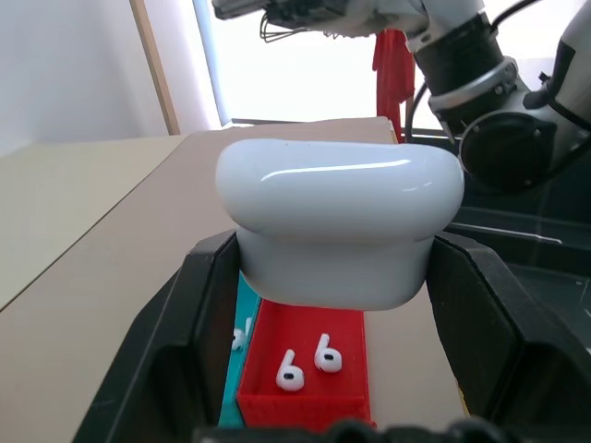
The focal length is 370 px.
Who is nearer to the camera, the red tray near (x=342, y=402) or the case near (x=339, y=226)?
the case
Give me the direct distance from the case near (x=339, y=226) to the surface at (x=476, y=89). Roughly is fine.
25 cm
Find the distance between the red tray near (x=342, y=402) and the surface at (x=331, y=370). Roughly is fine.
5 cm
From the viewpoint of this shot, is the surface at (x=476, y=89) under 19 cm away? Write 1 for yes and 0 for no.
0
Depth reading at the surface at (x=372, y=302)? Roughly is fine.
10 cm
